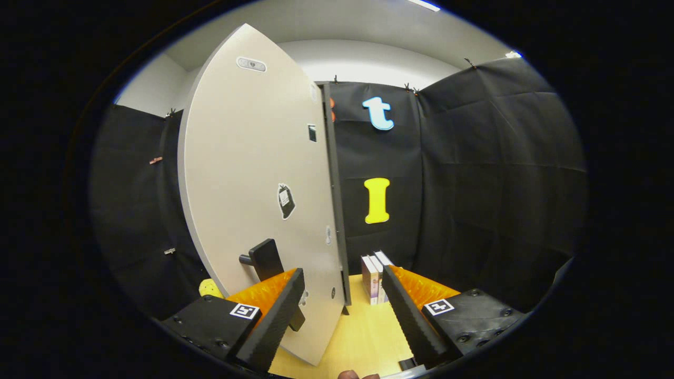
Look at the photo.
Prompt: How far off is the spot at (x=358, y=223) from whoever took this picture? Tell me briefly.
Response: I'd say 1.055 meters.

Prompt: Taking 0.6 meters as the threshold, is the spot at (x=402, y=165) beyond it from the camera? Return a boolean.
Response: true

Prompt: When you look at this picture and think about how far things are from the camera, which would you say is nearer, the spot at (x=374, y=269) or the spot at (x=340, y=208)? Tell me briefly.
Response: Looks like the spot at (x=340, y=208).

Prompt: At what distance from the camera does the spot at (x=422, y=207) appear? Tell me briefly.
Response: About 1.100 meters from the camera.

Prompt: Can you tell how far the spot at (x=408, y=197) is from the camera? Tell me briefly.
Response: About 1.082 meters.

